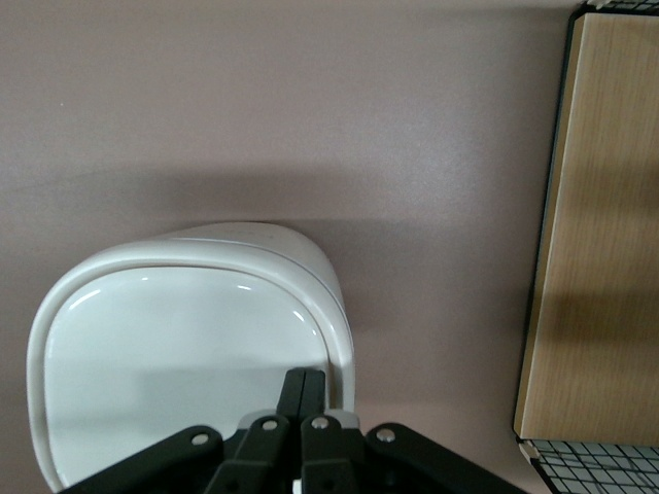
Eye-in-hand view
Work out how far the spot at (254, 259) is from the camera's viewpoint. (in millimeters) The spot at (254, 259) has a depth from the camera of 152 millimetres.
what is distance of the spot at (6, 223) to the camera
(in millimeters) The picture puts the spot at (6, 223) at a depth of 282 millimetres.
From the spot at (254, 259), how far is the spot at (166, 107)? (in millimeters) The Euclidean distance from the spot at (254, 259) to the spot at (166, 107) measures 175 millimetres.
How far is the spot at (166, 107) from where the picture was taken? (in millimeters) The range from the camera to the spot at (166, 107) is 269 millimetres.
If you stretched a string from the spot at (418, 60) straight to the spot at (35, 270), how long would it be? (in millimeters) Measured point to point, the spot at (418, 60) and the spot at (35, 270) are 310 millimetres apart.
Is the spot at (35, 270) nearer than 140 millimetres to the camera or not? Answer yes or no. no
